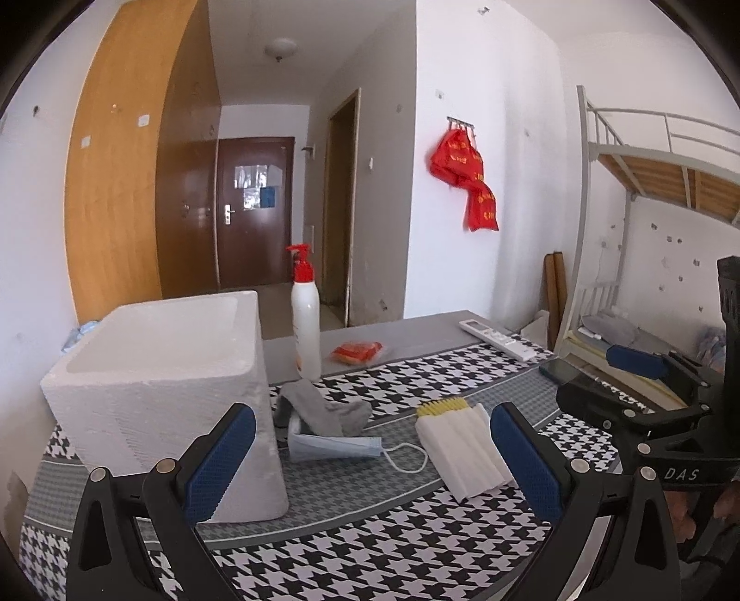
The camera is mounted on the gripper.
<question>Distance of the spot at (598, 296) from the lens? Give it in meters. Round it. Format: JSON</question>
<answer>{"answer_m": 1.43}</answer>
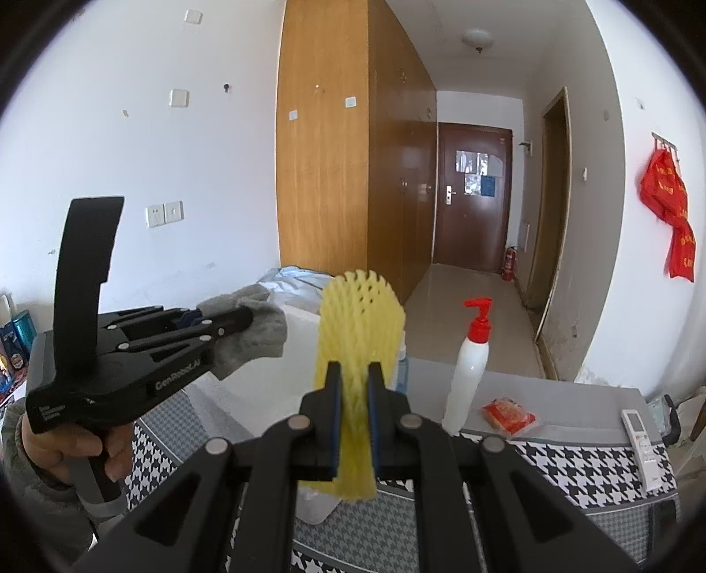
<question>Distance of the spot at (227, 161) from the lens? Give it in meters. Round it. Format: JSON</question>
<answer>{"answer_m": 1.11}</answer>
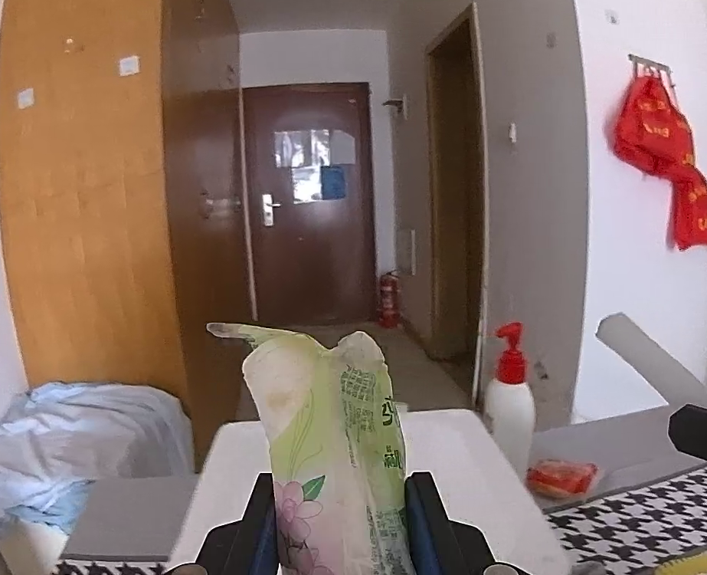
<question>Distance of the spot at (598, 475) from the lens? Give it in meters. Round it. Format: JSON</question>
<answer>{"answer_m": 0.46}</answer>
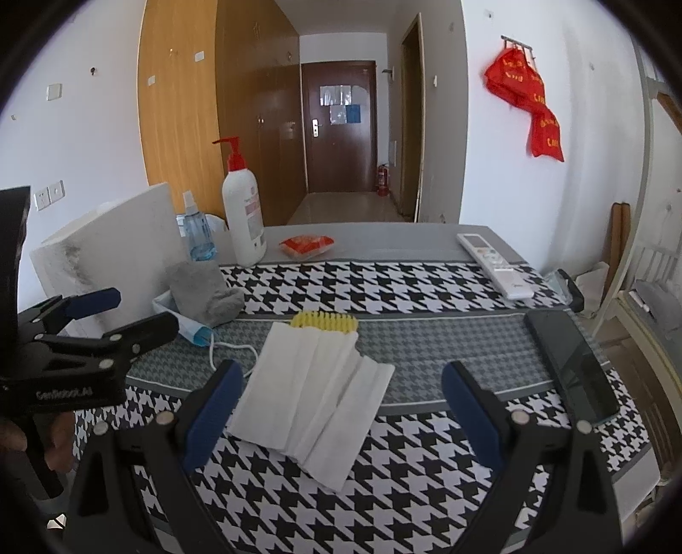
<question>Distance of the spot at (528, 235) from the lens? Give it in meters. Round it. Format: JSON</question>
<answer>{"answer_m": 1.25}</answer>
